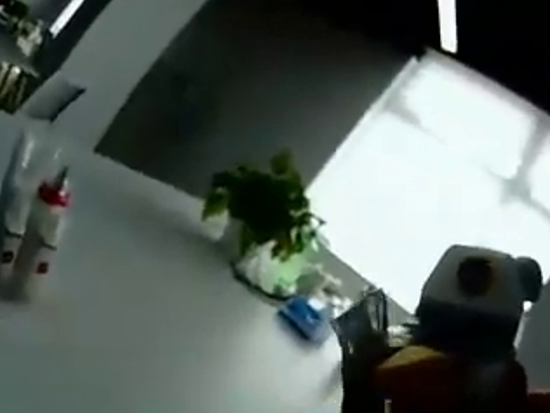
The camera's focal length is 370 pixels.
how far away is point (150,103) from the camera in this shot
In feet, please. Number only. 11.6
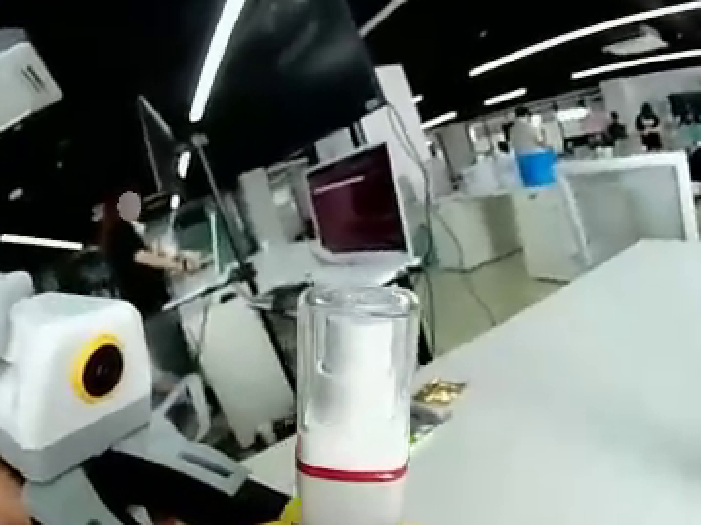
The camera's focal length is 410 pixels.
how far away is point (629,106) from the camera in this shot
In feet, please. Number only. 14.5
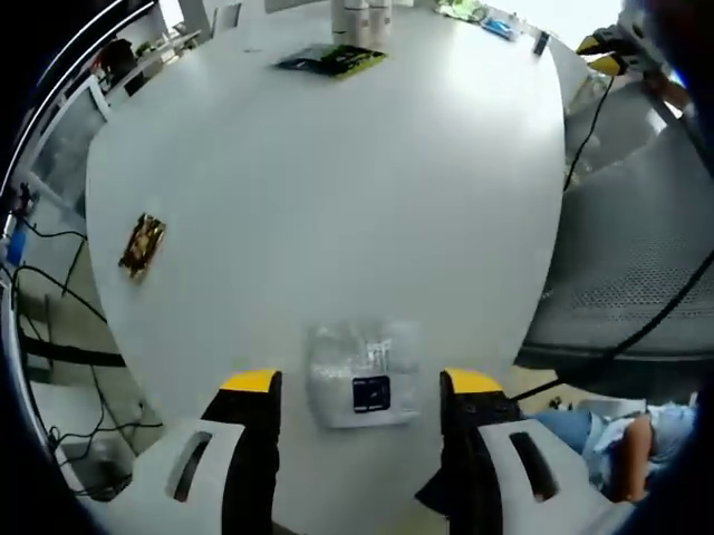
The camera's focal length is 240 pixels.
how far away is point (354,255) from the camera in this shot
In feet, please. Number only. 0.5
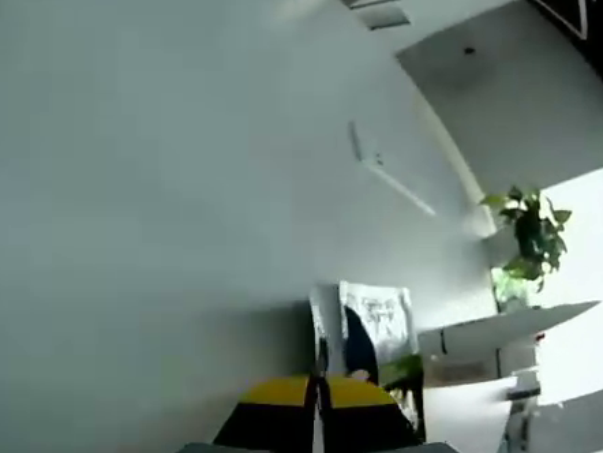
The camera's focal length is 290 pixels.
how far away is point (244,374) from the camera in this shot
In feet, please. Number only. 0.4
